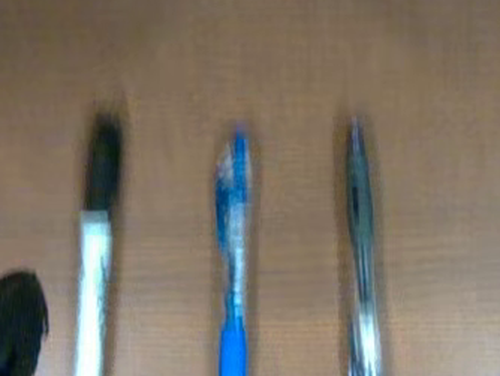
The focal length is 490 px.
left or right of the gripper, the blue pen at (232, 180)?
Left, judging by the image.
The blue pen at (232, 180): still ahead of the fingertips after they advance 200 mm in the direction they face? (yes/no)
no
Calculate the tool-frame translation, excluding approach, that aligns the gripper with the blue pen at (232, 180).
The gripper should go 24 mm to the left and 50 mm down.
